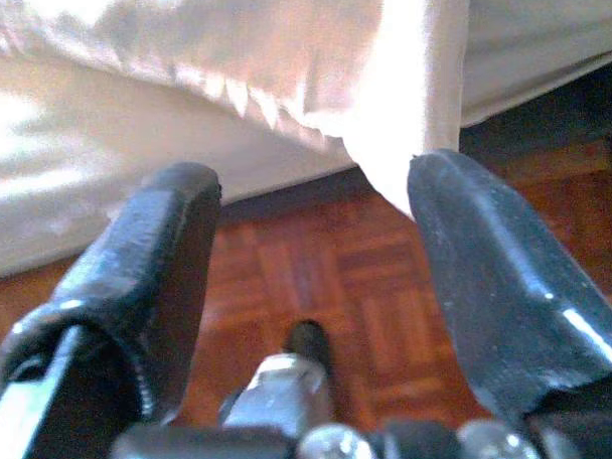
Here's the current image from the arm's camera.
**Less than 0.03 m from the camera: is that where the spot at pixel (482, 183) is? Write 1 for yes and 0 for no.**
0

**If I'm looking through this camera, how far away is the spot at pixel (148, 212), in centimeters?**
Roughly 6.6 cm.

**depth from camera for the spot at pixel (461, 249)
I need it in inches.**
Somewhere near 2.9 in.

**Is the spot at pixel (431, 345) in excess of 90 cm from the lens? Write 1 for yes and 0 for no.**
0

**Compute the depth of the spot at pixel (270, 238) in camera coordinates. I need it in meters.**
Maybe 0.705 m.

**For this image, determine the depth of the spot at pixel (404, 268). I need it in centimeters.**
Approximately 70.6 cm.

